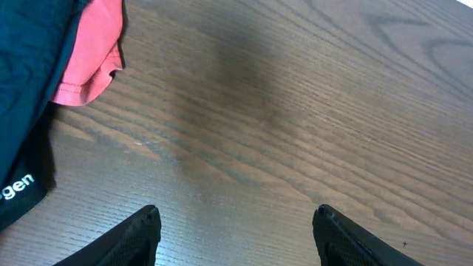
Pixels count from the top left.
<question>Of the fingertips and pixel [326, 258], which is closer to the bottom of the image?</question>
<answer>Pixel [326, 258]</answer>
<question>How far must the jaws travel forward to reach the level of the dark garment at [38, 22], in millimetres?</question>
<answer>Approx. 122 mm</answer>
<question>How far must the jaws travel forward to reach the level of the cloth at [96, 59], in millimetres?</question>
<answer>Approx. 143 mm</answer>
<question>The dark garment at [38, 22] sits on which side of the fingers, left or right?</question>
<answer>Left</answer>
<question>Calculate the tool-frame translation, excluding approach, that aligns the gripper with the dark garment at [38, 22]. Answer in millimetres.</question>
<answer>147 mm left, 69 mm up</answer>
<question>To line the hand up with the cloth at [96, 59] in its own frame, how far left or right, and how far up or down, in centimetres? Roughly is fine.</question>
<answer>12 cm left, 4 cm up</answer>
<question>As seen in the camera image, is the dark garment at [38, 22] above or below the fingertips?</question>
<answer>Above</answer>
